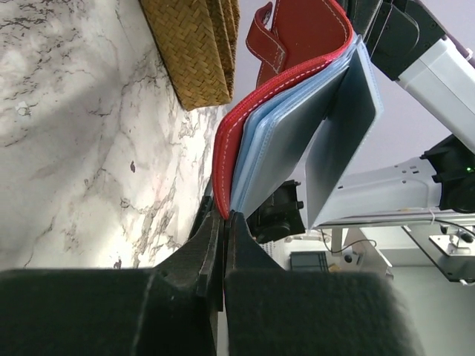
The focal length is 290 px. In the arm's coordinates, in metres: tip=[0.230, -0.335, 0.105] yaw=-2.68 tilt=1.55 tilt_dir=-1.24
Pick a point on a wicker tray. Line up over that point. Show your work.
Wicker tray: pixel (195, 31)
Going straight down, the gripper lands at: (64, 231)
Offset right in the picture ≈ 0.020 m
Offset up in the picture ≈ 0.216 m
Picture right, in the arm's axes = (cos(yaw), sin(yaw)) = (cos(-2.68), sin(-2.68)) = (-0.895, -0.445)
Picture up, in the arm's axes = (-sin(yaw), cos(yaw)) = (0.445, -0.895)
Move = offset right × picture right + offset up × picture up = 0.020 × (-0.895, -0.445) + 0.216 × (0.445, -0.895) = (0.078, -0.202) m
Goal = tip + move = (0.230, -0.335) + (0.078, -0.202) = (0.308, -0.537) m
Distance to move = √(0.078² + (-0.202)²) = 0.217 m
Lined up before moving (within 0.02 m)? 0.217 ≥ 0.02, so no
